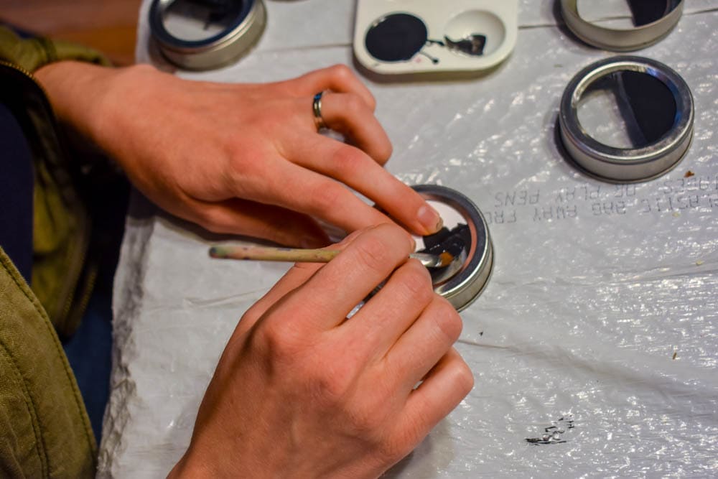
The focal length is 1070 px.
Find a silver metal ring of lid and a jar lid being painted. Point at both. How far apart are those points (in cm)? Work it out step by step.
Silver metal ring of lid: at (626, 156), depth ≈ 57.5 cm
Jar lid being painted: at (459, 245), depth ≈ 58.4 cm
Offset across the image ≈ 10.1 cm
Depth offset = 58.4 − 57.5 = 0.9 cm
Total distance = √(offset across the image² + depth offset²) = √(10.1² + 0.9²) = 10.1 cm
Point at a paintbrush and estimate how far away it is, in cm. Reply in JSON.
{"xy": [311, 254], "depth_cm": 50.8}
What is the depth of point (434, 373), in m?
0.522
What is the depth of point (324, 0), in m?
0.694
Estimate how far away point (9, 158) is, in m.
0.624
